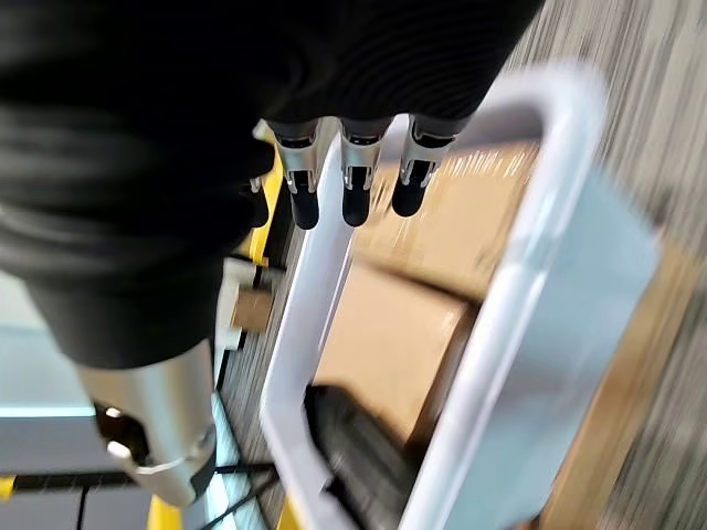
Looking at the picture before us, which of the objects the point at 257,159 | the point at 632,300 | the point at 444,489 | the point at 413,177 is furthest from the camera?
the point at 632,300

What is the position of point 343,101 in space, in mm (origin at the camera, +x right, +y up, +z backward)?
(1, 37, -72)

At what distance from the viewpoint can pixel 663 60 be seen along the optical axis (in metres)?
0.520

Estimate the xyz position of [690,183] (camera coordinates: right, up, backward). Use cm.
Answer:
(48.5, 13.5, -47.3)

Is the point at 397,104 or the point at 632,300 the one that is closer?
the point at 397,104

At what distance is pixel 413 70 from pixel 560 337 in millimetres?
230

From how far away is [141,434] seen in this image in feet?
0.236

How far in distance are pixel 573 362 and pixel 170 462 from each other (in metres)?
0.275

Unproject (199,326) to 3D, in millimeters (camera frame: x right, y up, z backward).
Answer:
(-26, -8, -65)

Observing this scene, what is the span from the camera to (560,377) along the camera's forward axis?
0.251m

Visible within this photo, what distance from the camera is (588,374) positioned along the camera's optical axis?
0.904 ft

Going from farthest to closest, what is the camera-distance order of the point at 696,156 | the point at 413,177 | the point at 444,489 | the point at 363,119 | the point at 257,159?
the point at 696,156, the point at 444,489, the point at 413,177, the point at 363,119, the point at 257,159

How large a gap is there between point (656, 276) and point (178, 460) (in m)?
0.402

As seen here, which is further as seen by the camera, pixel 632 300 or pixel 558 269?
pixel 632 300

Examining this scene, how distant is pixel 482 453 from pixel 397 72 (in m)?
0.222

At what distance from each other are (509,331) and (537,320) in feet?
0.092

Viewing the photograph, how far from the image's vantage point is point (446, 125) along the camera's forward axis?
0.330 feet

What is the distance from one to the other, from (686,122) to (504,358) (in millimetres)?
563

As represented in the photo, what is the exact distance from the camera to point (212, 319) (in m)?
0.069

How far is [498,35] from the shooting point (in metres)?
0.061

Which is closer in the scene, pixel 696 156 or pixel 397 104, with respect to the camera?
pixel 397 104

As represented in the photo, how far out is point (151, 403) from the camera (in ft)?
0.223

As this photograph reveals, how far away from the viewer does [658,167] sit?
0.507 meters
